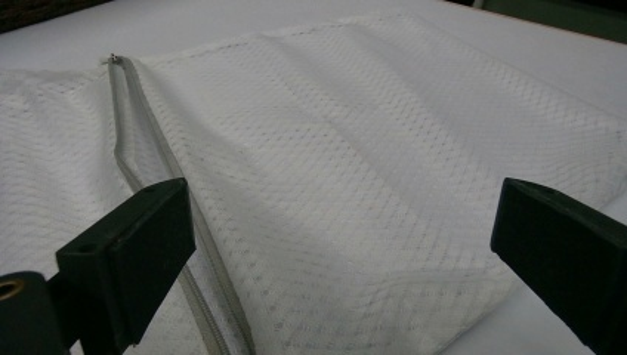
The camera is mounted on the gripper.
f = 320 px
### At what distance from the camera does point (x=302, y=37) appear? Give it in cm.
30.5

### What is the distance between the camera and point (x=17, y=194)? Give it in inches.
6.7

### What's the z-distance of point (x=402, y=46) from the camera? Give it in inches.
11.9

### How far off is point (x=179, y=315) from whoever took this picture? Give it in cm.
13.3

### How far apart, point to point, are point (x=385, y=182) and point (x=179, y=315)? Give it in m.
0.124

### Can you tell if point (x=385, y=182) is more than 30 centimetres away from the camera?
No.

